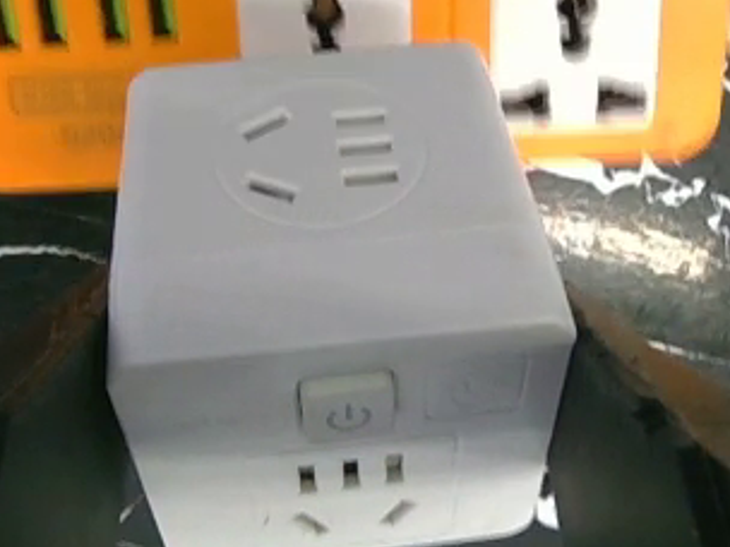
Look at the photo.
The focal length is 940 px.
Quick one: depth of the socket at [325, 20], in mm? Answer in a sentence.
From the lens, the socket at [325, 20] is about 180 mm away.
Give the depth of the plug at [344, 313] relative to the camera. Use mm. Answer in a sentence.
The plug at [344, 313] has a depth from the camera of 116 mm.
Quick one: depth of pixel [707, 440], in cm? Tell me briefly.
The depth of pixel [707, 440] is 8.5 cm.
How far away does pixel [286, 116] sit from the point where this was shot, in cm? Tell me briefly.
The camera is separated from pixel [286, 116] by 13.9 cm.
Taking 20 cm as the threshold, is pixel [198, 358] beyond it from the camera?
no
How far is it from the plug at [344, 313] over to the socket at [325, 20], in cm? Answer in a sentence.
The vector from the plug at [344, 313] to the socket at [325, 20] has a length of 8.3 cm.
